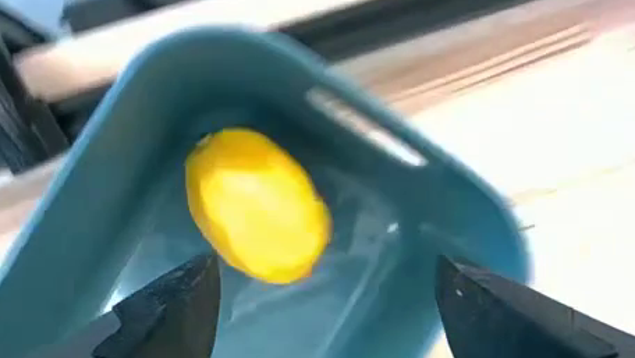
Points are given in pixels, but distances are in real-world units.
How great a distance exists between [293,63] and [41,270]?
109mm

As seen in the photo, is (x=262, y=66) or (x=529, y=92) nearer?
(x=262, y=66)

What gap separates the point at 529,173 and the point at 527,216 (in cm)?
2.2

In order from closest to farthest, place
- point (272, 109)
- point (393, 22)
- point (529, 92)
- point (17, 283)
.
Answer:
1. point (17, 283)
2. point (272, 109)
3. point (393, 22)
4. point (529, 92)

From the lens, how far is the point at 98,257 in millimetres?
187

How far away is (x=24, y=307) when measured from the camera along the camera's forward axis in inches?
5.87

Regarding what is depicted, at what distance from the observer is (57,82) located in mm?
200

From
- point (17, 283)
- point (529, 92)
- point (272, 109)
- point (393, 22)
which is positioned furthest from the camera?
point (529, 92)

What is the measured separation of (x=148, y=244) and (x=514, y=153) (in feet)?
0.611

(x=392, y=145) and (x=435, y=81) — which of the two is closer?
(x=392, y=145)

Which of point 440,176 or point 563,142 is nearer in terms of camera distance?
point 440,176

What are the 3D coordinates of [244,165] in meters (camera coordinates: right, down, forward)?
(-0.027, -0.005, 0.168)

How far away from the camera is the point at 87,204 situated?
0.151 metres

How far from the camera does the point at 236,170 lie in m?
0.167

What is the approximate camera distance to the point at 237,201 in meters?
0.166

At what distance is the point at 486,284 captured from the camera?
0.086 m

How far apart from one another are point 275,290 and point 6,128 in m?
0.134

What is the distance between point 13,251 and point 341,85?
0.110 metres

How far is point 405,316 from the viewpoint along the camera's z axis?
0.206 m

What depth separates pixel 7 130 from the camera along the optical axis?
0.169 metres

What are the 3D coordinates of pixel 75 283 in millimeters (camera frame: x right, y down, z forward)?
(-100, 43, 179)

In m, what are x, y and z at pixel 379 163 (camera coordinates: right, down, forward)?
(0.024, -0.006, 0.179)

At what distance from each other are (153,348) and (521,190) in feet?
0.704
